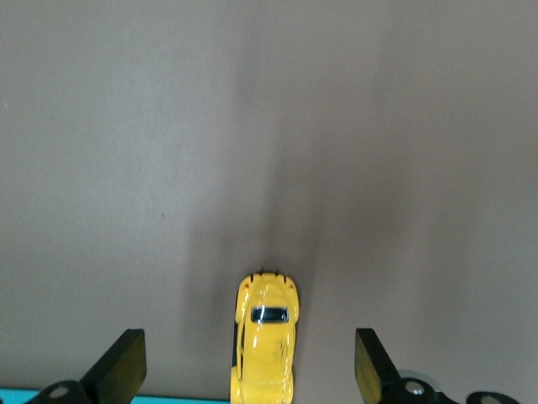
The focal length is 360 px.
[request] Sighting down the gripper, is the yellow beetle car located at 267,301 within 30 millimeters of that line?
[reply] Yes
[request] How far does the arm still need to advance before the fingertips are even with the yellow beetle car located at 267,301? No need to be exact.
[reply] I'd say 9 centimeters.
